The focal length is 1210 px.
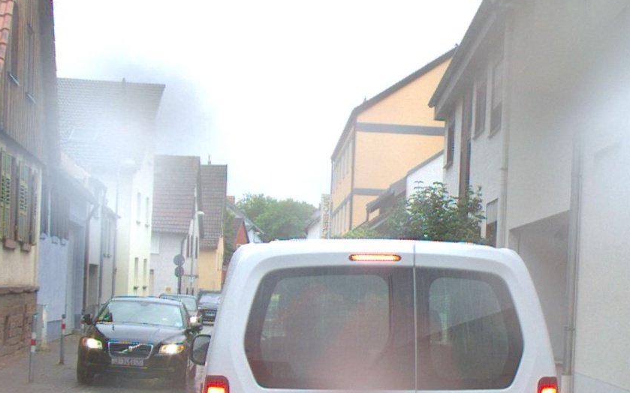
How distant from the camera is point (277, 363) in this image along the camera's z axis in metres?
5.45

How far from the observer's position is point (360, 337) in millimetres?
5486

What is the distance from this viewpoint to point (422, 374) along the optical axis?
5.47m

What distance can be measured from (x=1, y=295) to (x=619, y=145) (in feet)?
45.7

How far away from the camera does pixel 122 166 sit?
48.5 m

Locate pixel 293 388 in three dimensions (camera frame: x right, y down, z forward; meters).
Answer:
(-0.10, 0.81, 5.39)

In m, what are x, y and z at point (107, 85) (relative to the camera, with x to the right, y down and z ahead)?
(-10.03, -5.13, 61.10)

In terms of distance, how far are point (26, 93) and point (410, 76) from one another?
31621 mm

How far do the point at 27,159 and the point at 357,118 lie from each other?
30.2 m

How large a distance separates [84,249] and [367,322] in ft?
125

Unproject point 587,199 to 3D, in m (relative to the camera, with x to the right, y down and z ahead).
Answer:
(3.08, 0.02, 13.55)

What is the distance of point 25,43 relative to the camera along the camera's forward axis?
2450 cm

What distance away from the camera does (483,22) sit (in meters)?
21.7

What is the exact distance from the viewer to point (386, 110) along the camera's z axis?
5472 centimetres

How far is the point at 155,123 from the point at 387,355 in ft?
173

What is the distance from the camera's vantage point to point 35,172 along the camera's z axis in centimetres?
2711

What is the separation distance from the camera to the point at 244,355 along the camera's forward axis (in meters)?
5.49
